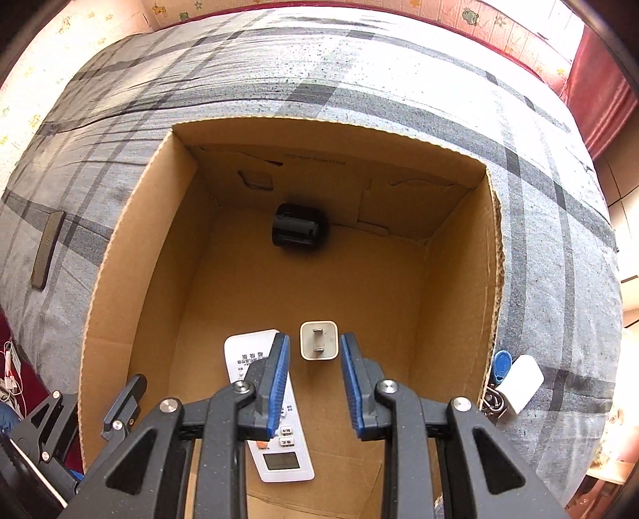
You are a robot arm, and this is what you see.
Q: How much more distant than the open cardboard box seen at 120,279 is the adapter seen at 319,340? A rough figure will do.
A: 2 inches
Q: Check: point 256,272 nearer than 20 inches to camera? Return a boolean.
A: true
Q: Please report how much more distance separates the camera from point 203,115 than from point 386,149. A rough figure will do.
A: 6 inches
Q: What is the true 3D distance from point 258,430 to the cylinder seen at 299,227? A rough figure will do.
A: 6 inches
